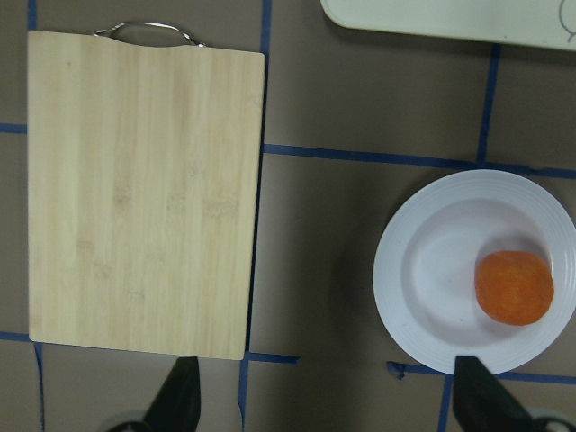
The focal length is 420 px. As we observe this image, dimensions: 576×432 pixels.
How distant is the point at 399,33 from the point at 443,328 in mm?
328

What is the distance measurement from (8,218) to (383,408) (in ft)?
1.599

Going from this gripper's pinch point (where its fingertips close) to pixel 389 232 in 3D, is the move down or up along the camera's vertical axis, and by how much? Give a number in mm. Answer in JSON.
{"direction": "up", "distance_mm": 39}

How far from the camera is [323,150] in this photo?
45.8 centimetres

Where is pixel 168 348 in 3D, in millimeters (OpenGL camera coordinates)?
(-142, -154, -479)

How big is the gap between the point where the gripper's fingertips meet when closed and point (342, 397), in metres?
0.378

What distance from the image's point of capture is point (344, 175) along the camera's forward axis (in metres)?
0.463

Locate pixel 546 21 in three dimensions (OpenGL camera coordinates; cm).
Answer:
(26.5, 20.2, -43.0)

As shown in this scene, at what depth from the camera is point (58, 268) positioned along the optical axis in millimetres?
465

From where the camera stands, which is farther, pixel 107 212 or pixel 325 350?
pixel 325 350

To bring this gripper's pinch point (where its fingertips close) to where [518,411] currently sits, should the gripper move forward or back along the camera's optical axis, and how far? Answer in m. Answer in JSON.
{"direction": "back", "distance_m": 0.049}

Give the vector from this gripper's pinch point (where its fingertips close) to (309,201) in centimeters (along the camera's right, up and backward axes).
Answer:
(0.7, 7.4, -30.7)

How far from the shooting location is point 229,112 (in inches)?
17.52

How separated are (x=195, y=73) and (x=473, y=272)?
0.374m

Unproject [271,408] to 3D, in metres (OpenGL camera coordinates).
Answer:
(-0.025, -0.233, -0.501)

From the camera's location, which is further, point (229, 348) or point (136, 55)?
point (229, 348)

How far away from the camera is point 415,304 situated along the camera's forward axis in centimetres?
47.1

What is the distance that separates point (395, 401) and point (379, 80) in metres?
0.374

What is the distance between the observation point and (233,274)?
1.536 feet

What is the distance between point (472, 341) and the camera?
1.557ft

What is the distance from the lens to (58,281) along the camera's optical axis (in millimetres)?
467

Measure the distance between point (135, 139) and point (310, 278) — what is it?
24.7 cm

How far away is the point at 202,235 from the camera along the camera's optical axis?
0.462m

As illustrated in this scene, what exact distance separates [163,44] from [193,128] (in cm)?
9.2
